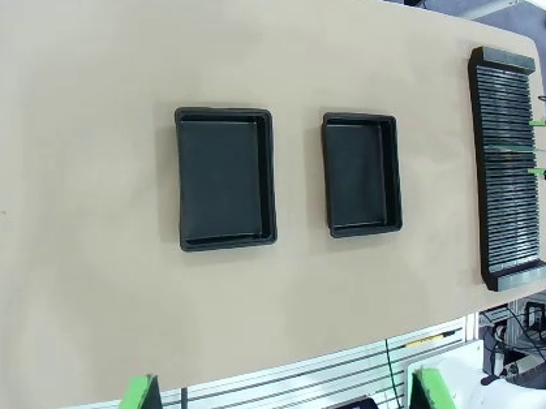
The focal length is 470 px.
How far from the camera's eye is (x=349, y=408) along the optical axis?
90.0 centimetres

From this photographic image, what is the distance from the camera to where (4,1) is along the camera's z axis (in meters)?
0.529

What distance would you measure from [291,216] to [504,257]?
48.3 cm

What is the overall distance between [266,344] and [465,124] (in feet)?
1.826

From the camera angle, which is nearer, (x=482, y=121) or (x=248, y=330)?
(x=248, y=330)

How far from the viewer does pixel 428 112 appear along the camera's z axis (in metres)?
0.809

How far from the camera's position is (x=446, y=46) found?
32.71 inches

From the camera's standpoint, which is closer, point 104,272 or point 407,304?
point 104,272

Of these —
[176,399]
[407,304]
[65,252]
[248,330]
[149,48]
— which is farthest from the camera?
[407,304]

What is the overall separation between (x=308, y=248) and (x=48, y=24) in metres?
0.502

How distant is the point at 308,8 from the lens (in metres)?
0.712

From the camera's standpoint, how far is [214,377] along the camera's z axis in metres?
0.653

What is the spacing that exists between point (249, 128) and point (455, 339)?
0.723 m

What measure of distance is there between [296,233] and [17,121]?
43.1cm

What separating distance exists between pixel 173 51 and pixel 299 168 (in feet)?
0.831

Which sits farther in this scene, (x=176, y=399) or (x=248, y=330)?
(x=176, y=399)

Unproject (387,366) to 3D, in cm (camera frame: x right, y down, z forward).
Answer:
(24.6, 34.6, 94.5)

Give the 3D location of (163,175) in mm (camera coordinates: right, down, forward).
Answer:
(-148, -41, 625)

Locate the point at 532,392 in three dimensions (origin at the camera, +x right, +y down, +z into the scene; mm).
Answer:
(523, 372, 790)

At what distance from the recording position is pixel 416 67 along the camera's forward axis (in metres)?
0.798

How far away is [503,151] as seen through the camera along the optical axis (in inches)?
34.12

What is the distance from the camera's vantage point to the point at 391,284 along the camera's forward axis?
779 mm

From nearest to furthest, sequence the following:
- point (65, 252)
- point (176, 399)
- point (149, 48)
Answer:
point (65, 252) → point (149, 48) → point (176, 399)
